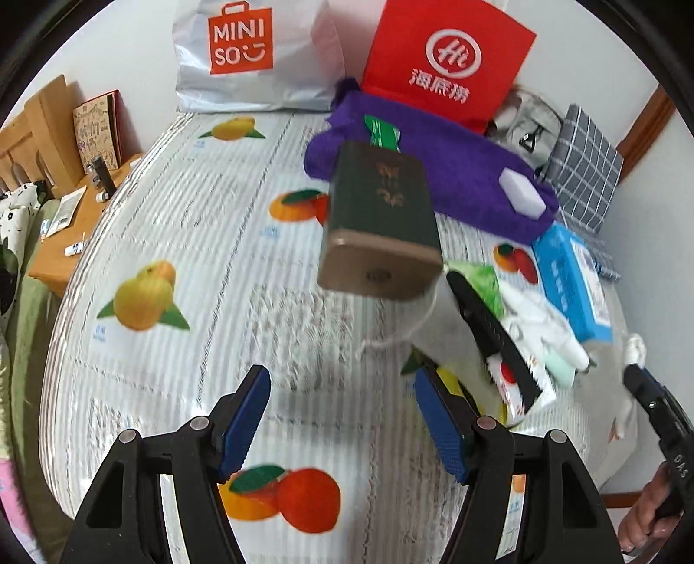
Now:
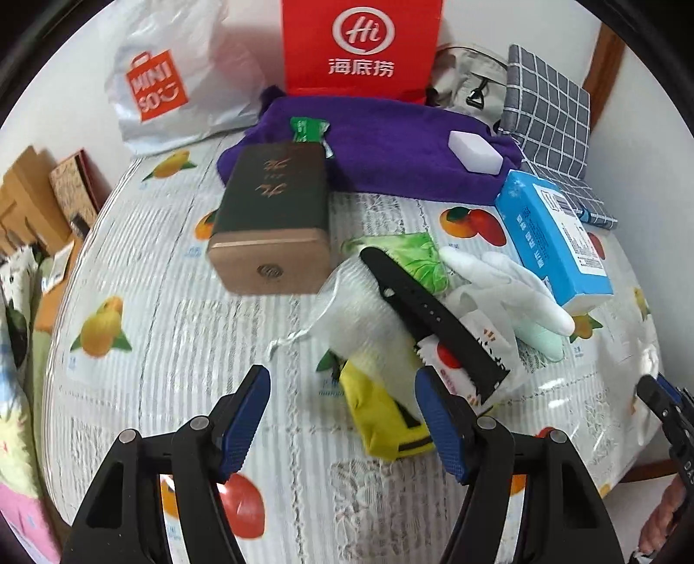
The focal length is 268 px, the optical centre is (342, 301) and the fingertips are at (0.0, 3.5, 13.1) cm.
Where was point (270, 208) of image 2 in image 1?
[393, 217]
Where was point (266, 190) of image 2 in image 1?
[386, 196]
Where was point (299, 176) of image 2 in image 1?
[412, 190]
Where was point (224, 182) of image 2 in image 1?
[307, 167]
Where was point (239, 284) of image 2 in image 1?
[337, 281]
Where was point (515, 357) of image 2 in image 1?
[545, 381]
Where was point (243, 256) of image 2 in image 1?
[361, 257]
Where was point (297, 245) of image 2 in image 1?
[419, 261]
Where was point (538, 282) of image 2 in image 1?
[566, 324]
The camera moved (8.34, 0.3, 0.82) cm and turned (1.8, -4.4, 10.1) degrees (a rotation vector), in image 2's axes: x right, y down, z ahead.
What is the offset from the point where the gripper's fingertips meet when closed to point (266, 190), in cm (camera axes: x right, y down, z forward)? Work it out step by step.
Same point in image 1: (386, 196)
Lens distortion: too large to triangulate
Depth by eye: about 16.7 cm
Right of the camera: about -5.2 cm
Down from the camera: about -7.6 cm
From the fingertips = (right, down, depth) - fingertips = (-5.2, -7.6, 16.7) - (0.0, 3.5, 13.1) = (-5.2, -11.1, 3.6) cm
Is that point where the fingertips would close? no
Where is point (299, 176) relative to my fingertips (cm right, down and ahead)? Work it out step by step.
Same point in image 1: (412, 190)
Lens distortion: too large to triangulate
Depth by eye: about 17.5 cm
Right of the camera: about -3.1 cm
Down from the camera: about -9.0 cm
From the fingertips = (right, down, depth) - fingertips = (-3.1, -9.0, 17.5) - (0.0, 3.5, 13.1) = (-3.1, -12.5, 4.4) cm
Is that point where the fingertips would close? no
